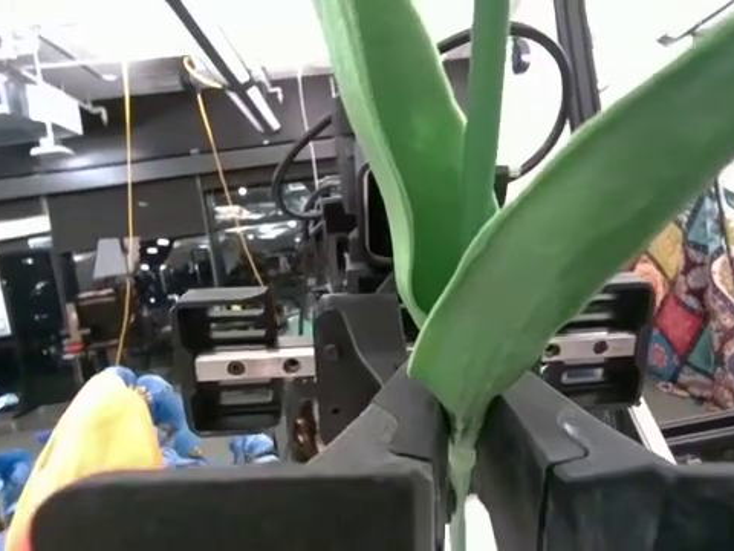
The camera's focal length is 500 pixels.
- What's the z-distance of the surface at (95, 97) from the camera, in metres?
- 4.566m
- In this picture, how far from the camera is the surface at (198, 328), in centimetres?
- 18.8cm
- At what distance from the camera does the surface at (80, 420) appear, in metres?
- 0.111m
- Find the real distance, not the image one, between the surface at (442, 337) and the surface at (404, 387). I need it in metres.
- 0.011m
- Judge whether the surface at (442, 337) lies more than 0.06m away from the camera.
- yes
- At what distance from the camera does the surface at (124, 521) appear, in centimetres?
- 3.8cm
